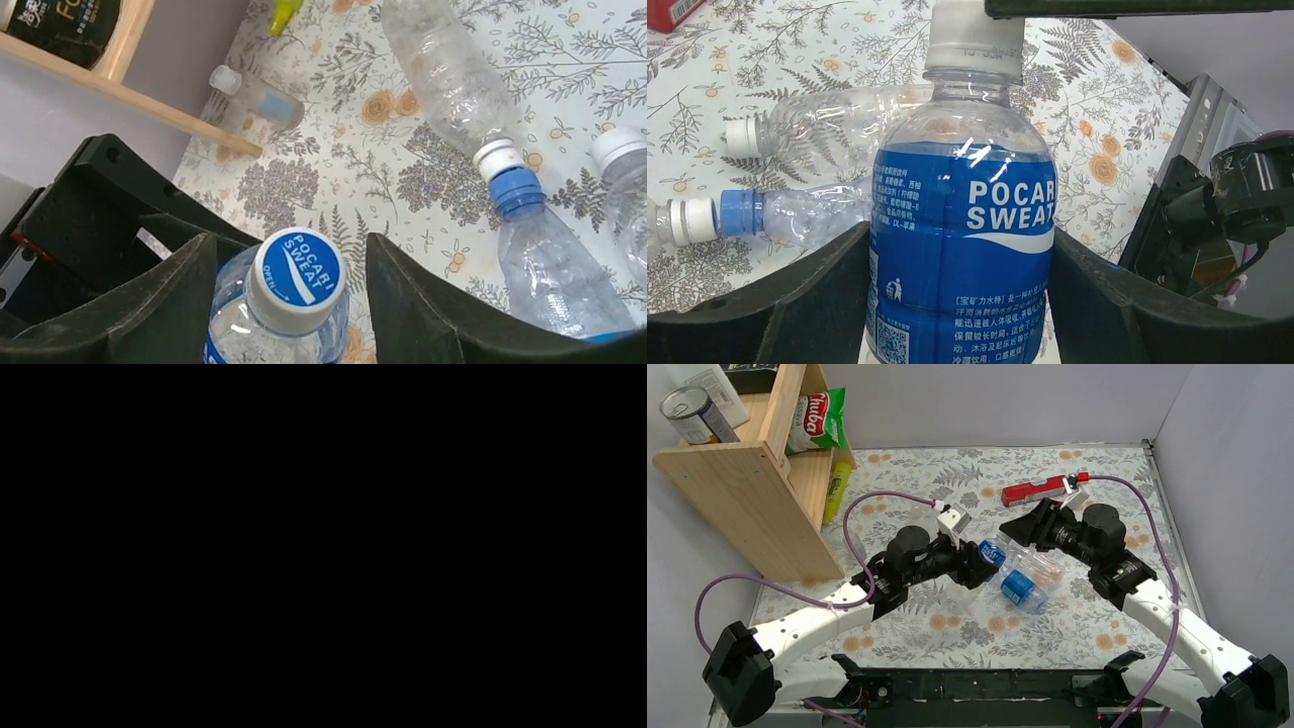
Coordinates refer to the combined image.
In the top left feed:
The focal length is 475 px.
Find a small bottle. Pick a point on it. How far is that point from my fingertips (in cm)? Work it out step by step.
Where the fingertips would meet: at (289, 245), depth ≈ 14.9 cm
Small bottle: at (259, 105), depth ≈ 55.0 cm
Forward = object depth - fingertip depth = 55.0 - 14.9 = 40.1 cm
Right of the fingertips ≈ -3.9 cm
Down from the fingertips ≈ -11.1 cm
Distance = √(forward² + right² + down²) = √(40.1² + (-3.9)² + (-11.1)²) = 41.8 cm
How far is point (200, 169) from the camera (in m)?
0.738
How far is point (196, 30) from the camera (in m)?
0.760
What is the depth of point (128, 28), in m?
0.495
